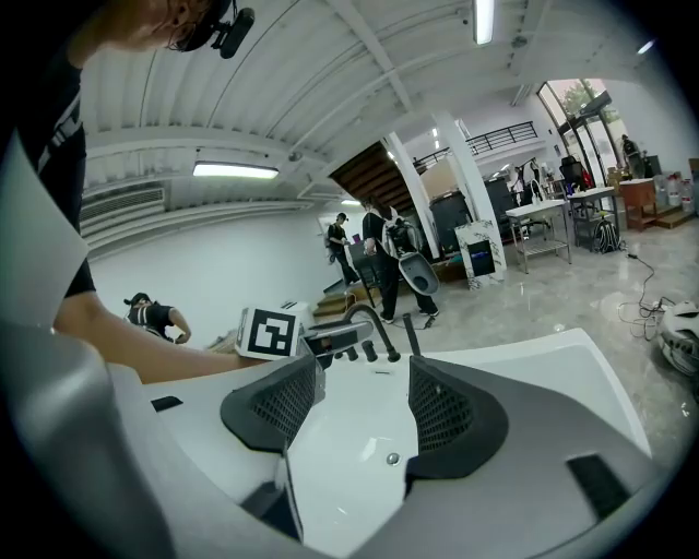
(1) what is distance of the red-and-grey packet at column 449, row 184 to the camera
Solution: I can't tell, because I don't see any red-and-grey packet.
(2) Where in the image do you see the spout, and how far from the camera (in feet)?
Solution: column 381, row 330, 1.9 ft
